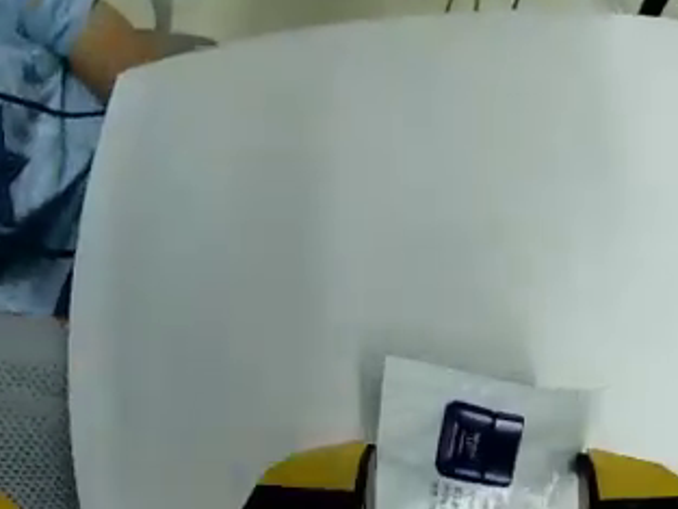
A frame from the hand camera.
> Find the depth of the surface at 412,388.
11.8 centimeters
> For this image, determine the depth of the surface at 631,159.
14.7 centimeters
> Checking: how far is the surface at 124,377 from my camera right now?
16.9 centimeters
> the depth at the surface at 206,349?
16.4 centimeters
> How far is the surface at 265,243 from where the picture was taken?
17.0 centimeters
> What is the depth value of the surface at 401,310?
15.1 centimeters
